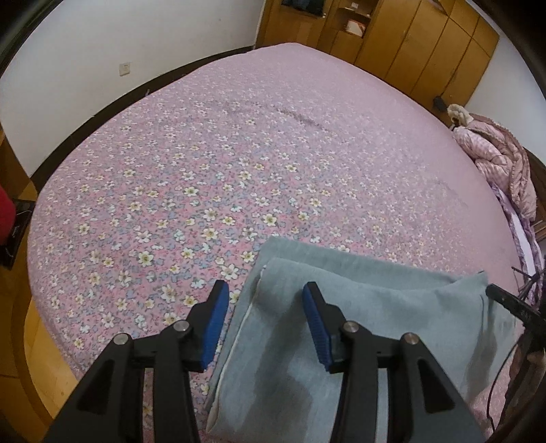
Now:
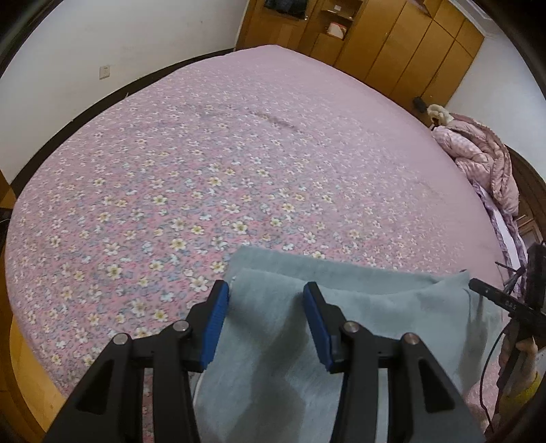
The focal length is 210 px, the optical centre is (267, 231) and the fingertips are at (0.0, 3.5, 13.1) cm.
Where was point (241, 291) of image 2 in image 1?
[271, 279]
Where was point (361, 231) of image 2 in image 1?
[384, 228]
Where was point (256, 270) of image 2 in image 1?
[285, 260]
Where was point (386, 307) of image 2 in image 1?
[405, 302]
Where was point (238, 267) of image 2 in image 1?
[267, 257]
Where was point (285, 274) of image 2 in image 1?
[312, 265]
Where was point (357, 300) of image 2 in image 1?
[379, 294]
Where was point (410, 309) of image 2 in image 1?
[427, 306]
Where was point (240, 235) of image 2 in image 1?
[269, 227]
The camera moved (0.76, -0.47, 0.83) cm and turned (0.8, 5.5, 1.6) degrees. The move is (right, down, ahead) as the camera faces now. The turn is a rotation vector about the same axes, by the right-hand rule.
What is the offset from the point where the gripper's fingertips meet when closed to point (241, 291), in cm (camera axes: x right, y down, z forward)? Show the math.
In image 1: (271, 279)
Lens distortion: too large to triangulate
Estimated depth: about 14.2 cm
Right of the camera = (x - centre x) * depth / focal length = (241 - 267) * 14.2 / 210 = -1.8 cm
Down from the camera = (y - centre y) * depth / focal length = (291 - 231) * 14.2 / 210 = 4.1 cm
Offset = (right, down, depth) - fingertips = (-1.8, 4.1, 14.2) - (0.0, 3.5, 13.1) = (-1.8, 0.6, 1.1) cm
Between the fingers? maybe
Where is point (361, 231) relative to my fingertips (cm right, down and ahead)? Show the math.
In image 1: (384, 228)
Lens distortion: too large to triangulate
Estimated depth: about 22.9 cm
Right of the camera: about 11.1 cm
Down from the camera: about 0.0 cm
Offset = (right, down, depth) - fingertips = (11.1, 0.0, 22.9) - (0.0, 3.5, 13.1) = (11.1, -3.5, 9.8) cm
Between the fingers? no
